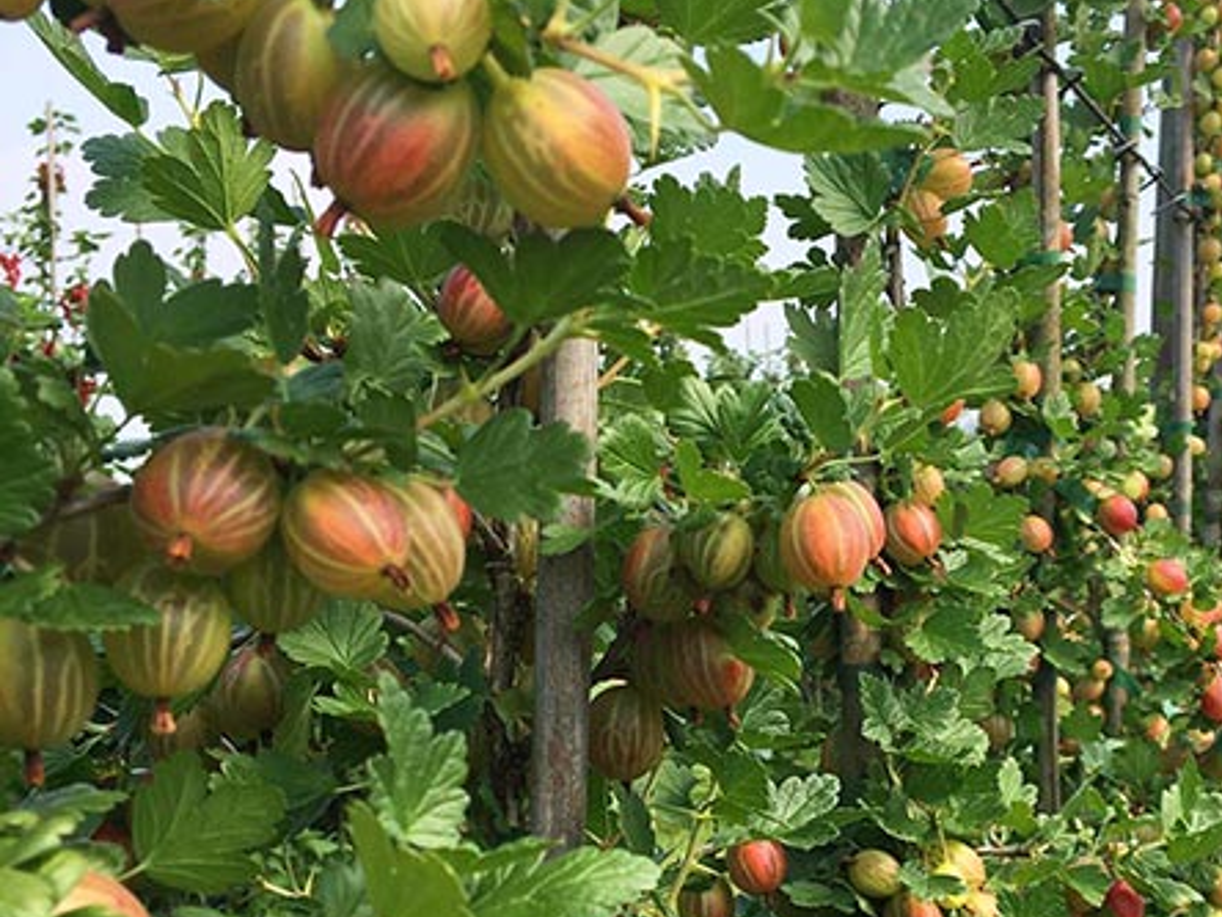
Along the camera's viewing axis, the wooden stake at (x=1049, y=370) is 1.92 m out.
